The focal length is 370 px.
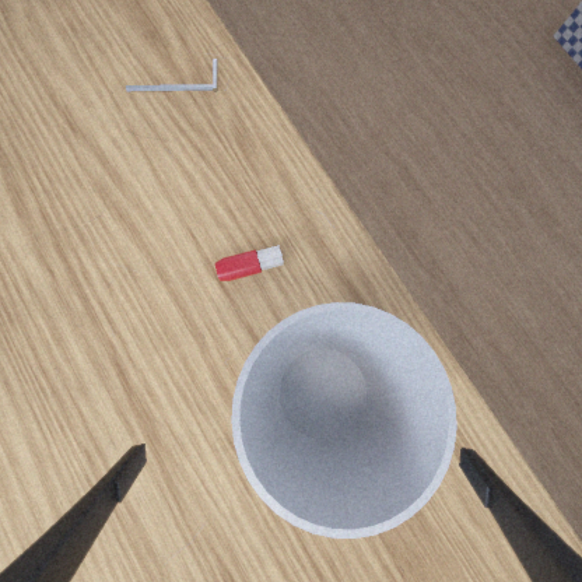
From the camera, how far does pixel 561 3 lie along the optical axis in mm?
1373

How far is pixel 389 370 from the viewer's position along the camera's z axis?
186 mm

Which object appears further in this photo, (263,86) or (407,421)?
(263,86)

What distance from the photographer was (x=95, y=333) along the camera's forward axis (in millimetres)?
237

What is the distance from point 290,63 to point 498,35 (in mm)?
782

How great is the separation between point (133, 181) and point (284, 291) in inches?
5.12

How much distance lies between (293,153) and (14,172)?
0.192 meters

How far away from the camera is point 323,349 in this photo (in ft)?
0.761

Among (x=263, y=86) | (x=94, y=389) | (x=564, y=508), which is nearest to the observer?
(x=94, y=389)

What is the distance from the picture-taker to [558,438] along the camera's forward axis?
1088 millimetres

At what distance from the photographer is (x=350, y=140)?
126.2cm

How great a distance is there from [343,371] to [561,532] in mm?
159

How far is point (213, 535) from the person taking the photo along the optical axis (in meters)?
0.216

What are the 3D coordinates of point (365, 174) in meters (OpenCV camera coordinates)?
(0.254, -0.396, 1.240)

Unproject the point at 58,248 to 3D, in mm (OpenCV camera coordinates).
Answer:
(-154, -28, 247)

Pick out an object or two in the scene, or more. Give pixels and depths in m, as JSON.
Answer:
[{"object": "hex key", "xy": [181, 87], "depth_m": 0.266}, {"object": "plug", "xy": [248, 263], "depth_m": 0.234}, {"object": "cup", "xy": [344, 420], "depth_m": 0.224}]

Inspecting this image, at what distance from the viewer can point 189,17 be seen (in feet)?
0.922
